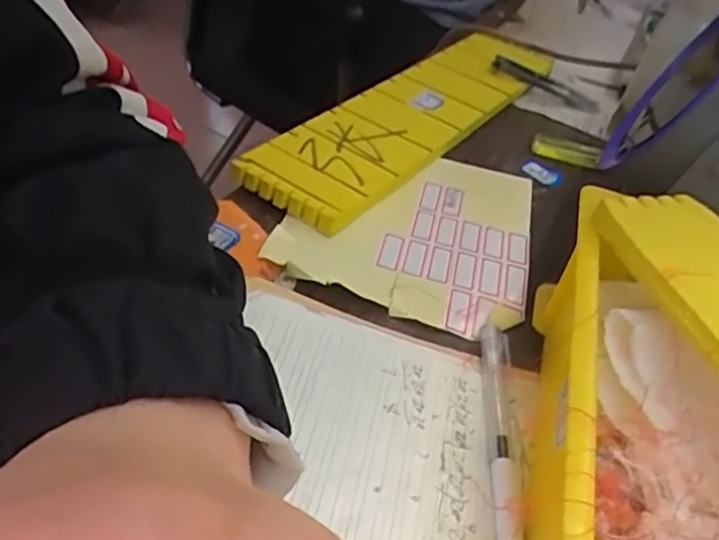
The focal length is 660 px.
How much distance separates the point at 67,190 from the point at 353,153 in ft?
0.815

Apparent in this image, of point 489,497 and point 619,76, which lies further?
point 619,76

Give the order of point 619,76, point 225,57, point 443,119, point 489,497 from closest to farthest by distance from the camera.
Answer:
point 489,497 < point 443,119 < point 619,76 < point 225,57

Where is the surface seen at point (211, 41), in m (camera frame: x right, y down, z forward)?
(-0.223, -0.345, 1.003)

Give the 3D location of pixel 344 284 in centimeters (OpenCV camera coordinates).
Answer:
(-0.8, 0.8, 35.7)

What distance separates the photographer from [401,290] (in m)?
0.365

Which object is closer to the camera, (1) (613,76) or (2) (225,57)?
(1) (613,76)

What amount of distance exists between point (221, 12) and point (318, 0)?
0.821ft

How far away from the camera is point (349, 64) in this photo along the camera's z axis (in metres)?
0.775

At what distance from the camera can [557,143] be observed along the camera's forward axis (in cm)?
52.9

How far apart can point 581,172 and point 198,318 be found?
406mm

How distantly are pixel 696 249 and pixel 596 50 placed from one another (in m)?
0.423

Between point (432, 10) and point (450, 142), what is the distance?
0.459m

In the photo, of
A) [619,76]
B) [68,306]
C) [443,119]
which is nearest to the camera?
[68,306]

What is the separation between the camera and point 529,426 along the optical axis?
0.308m

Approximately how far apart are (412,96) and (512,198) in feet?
0.409

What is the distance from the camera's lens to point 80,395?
0.152m

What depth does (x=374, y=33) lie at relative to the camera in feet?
2.458

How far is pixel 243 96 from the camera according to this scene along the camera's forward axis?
3.270 feet

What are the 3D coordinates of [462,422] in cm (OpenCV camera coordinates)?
(4.8, 7.0, 30.6)

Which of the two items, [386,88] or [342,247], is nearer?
[342,247]

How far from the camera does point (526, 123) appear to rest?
1.892 ft

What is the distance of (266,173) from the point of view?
40.4 centimetres
